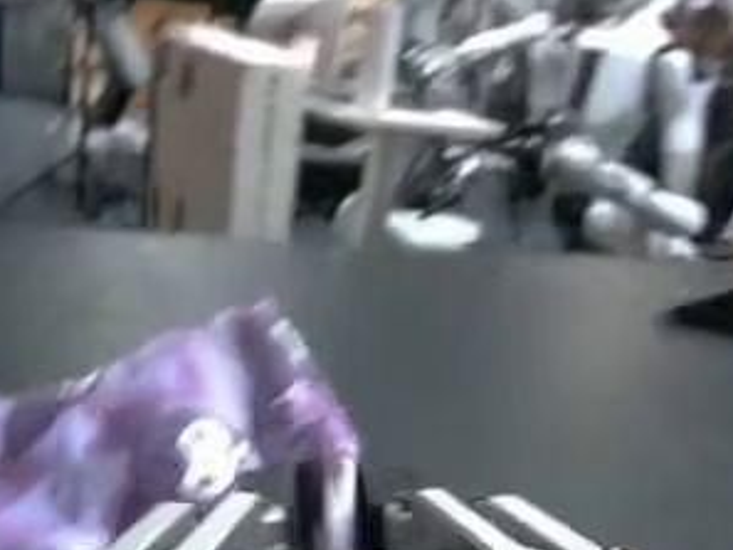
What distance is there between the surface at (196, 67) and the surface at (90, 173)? About 2.11 metres
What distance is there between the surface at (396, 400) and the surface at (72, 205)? About 3.33 metres
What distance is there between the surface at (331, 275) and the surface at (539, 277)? About 0.19 metres
